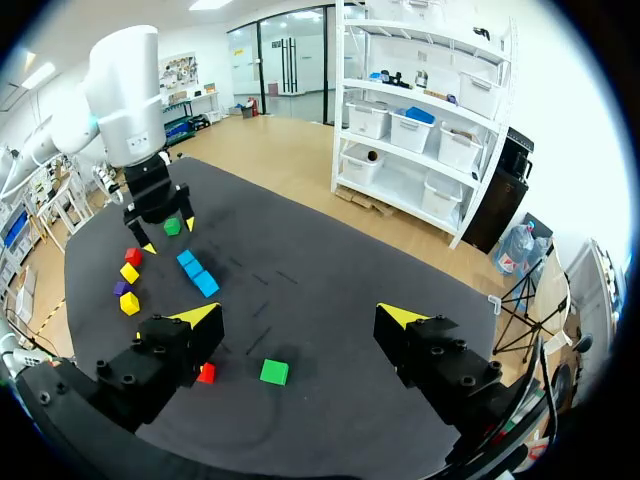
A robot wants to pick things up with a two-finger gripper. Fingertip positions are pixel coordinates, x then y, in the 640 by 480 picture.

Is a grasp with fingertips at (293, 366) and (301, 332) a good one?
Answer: No

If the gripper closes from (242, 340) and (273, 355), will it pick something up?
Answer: No

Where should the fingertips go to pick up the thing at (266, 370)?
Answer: [[258, 369], [295, 378]]

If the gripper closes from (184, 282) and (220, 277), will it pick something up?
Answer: Yes

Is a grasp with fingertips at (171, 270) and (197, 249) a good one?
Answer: No

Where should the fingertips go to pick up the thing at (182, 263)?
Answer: [[188, 284], [208, 267]]

